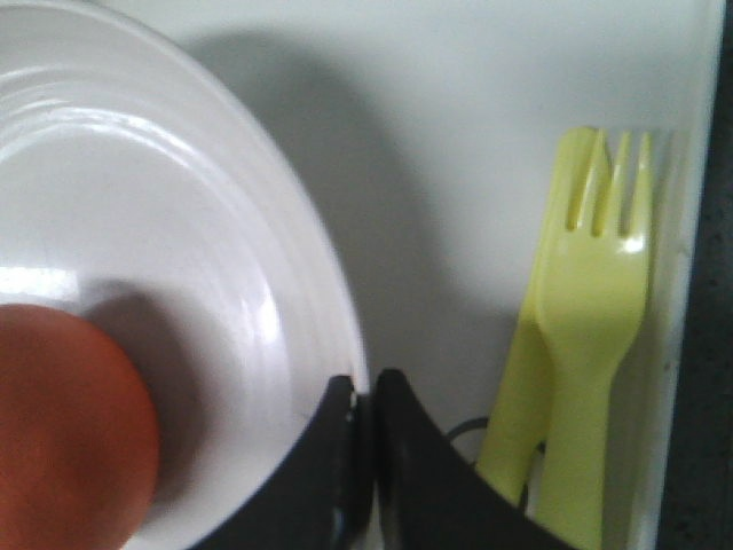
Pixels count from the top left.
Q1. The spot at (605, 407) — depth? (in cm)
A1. 13.2

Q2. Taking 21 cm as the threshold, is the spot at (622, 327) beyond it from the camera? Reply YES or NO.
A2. NO

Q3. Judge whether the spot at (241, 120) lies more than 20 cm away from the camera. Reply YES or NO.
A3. NO

